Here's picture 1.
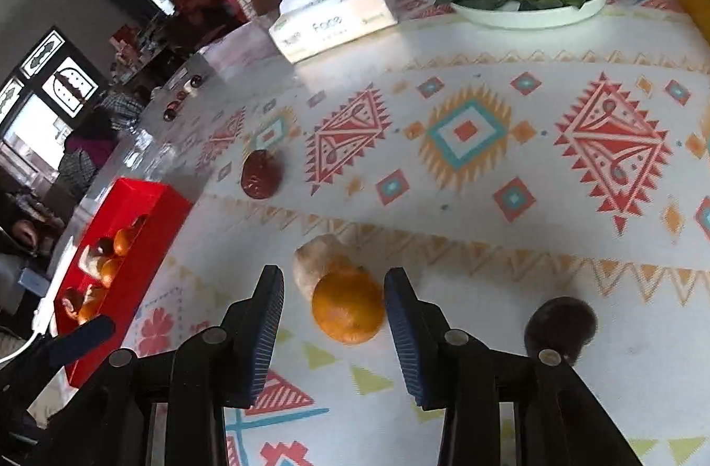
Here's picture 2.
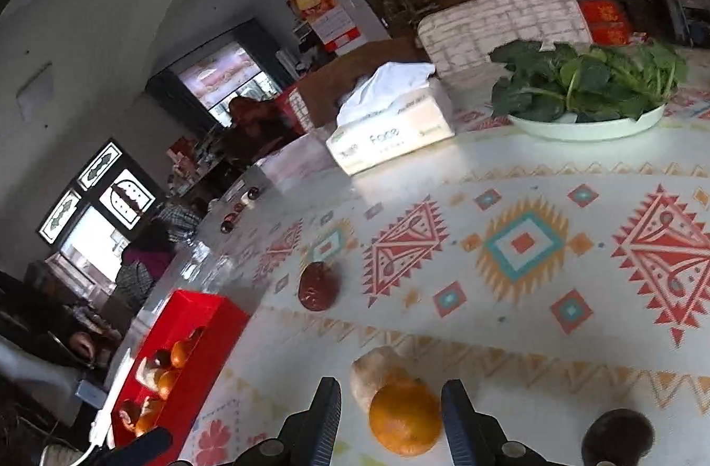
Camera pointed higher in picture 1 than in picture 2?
No.

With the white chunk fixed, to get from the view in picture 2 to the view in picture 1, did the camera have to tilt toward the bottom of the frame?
Yes.

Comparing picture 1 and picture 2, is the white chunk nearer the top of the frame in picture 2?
No.

